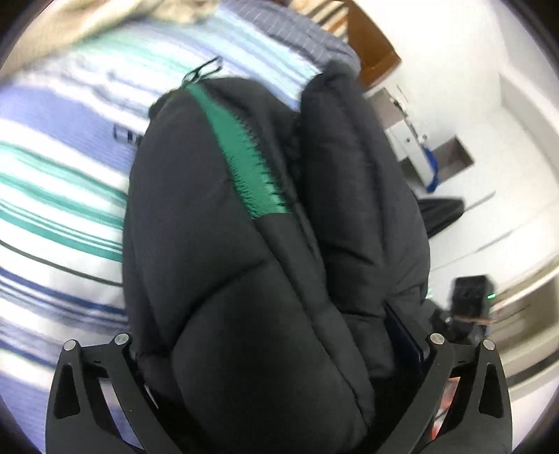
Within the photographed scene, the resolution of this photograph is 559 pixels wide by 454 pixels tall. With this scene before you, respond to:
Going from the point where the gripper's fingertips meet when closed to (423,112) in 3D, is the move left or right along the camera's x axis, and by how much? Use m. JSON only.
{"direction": "right", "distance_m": 1.544}

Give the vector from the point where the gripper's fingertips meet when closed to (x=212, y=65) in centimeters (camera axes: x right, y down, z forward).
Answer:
(-9.7, -28.0, 10.8)

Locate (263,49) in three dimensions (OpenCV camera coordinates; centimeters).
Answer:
(-4.1, -54.3, 47.3)

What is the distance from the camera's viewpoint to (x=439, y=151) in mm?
2028

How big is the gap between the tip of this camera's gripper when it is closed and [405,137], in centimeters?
185.3

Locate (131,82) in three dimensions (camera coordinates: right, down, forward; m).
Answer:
(-0.138, -0.141, 0.131)

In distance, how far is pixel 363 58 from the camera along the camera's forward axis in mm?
1118

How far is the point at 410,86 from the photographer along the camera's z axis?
138.6cm

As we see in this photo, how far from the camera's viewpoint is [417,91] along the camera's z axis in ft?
4.628

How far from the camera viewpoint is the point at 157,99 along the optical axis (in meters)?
0.147

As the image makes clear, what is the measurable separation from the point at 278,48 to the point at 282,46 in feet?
0.297

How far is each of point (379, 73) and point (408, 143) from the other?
0.635 m

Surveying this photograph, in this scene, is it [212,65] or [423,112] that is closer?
[212,65]

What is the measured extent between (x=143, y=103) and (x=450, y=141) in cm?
303.5

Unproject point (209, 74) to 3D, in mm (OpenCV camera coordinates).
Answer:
(-86, -197, 207)

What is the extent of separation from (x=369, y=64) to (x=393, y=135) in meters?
0.609

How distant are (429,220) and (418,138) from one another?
29.09 inches

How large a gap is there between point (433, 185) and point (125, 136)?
2.555 meters

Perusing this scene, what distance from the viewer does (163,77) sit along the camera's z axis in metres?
0.163

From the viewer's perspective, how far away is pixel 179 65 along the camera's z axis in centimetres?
18.9

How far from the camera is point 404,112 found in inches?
65.58

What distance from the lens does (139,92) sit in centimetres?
13.4
